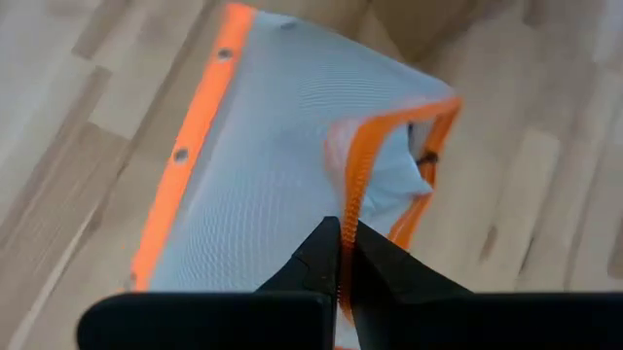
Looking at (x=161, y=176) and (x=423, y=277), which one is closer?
(x=423, y=277)

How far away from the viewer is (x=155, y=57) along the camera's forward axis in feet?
0.983

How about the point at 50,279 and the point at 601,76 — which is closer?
the point at 50,279

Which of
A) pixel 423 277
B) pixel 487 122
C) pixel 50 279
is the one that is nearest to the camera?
pixel 423 277

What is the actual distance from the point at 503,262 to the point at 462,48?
227 millimetres

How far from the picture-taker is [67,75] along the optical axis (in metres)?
0.290

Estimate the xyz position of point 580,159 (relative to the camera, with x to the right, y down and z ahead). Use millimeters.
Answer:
(285, -19, 333)

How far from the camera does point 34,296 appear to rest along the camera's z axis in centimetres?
26.9

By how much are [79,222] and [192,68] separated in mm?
173

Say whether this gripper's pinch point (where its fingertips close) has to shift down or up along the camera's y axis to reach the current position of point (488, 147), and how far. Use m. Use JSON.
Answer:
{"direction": "up", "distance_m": 0.051}

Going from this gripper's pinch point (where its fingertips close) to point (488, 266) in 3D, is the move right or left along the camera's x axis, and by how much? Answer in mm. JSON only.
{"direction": "right", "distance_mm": 163}

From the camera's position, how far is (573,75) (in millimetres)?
343

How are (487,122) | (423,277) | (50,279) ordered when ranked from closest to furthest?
(423,277), (50,279), (487,122)

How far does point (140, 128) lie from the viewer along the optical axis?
0.292 metres

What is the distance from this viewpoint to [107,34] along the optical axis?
0.297m

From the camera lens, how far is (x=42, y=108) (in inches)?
11.22

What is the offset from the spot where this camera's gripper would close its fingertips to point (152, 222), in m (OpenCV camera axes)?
(-0.147, 0.019, 0.156)

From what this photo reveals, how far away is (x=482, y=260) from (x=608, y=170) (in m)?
0.176

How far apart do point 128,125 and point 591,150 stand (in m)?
0.474

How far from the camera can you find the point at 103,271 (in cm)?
27.6

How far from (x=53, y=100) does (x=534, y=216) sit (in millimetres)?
482

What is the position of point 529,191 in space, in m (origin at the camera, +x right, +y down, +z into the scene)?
(0.223, 0.014, 0.324)

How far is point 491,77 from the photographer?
333mm

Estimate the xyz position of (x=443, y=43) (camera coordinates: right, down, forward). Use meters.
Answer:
(0.137, -0.142, 0.331)

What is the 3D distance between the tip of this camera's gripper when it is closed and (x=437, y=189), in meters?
0.233

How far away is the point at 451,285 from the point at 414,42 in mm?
322
